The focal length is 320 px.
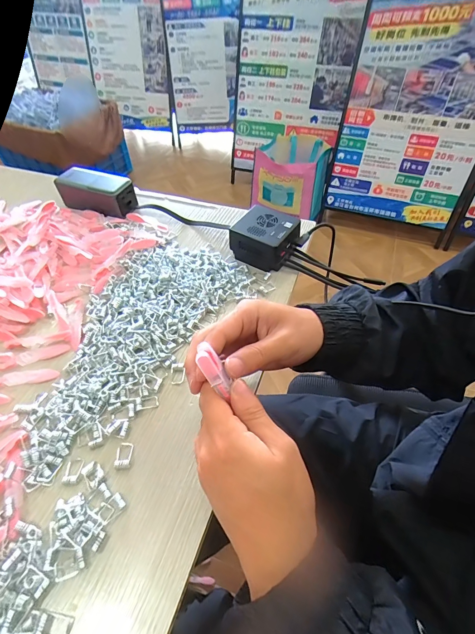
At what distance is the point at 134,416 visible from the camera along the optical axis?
330 millimetres

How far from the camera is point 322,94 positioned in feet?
5.10

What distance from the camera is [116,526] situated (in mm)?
273

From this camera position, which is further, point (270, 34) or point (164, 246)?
point (270, 34)

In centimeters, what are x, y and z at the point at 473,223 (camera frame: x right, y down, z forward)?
(110.3, -43.7, 151.5)

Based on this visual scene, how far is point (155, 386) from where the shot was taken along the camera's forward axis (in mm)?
351

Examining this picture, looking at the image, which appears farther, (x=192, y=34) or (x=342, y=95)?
(x=192, y=34)

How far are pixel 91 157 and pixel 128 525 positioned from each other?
1.98m

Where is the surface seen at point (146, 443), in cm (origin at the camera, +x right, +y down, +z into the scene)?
(-8.8, 12.3, 31.6)

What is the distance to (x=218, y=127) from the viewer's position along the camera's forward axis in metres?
2.07

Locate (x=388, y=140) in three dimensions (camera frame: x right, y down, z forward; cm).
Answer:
(66.5, -77.9, 143.3)

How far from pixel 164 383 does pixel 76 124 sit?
1.83 m

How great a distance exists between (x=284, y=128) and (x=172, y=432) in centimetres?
178.8

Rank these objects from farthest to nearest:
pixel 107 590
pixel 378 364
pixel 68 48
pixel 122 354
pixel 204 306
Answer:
pixel 68 48 > pixel 204 306 > pixel 122 354 > pixel 378 364 > pixel 107 590

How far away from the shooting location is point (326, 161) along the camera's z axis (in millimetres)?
1538

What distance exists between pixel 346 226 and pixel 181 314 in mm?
1501

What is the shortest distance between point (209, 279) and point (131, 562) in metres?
0.31

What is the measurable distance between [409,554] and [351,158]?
5.134 feet

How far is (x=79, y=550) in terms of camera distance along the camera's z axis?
0.854ft

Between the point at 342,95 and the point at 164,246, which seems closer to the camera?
the point at 164,246

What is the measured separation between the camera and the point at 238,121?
67.87 inches

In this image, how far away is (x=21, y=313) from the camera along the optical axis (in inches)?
16.15

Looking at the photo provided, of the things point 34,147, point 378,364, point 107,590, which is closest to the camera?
point 107,590
